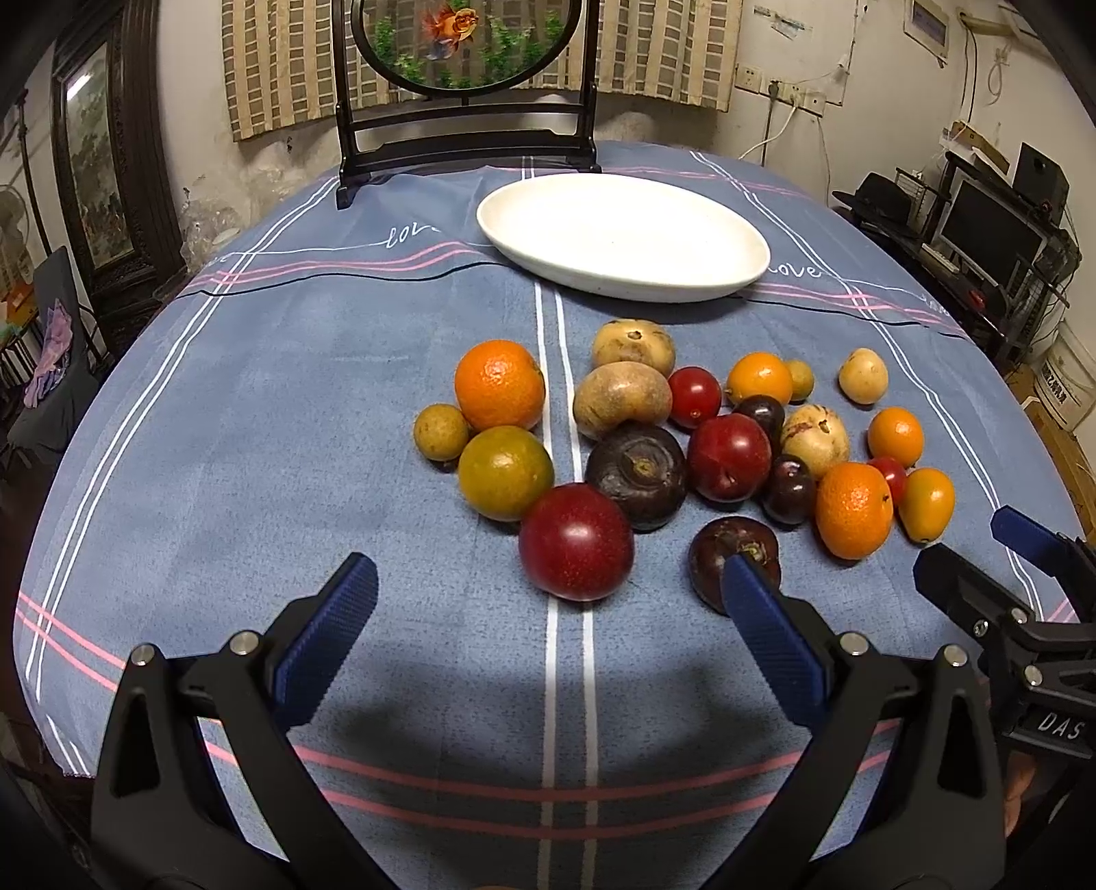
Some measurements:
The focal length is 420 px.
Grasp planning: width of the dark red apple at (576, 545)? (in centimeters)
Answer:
Approximately 4 centimeters.
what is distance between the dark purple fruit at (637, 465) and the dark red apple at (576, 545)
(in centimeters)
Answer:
Best guess: 5 centimeters.
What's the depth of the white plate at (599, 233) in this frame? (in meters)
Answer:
Its depth is about 0.35 meters.
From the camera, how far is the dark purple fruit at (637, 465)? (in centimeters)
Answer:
About 17 centimeters.
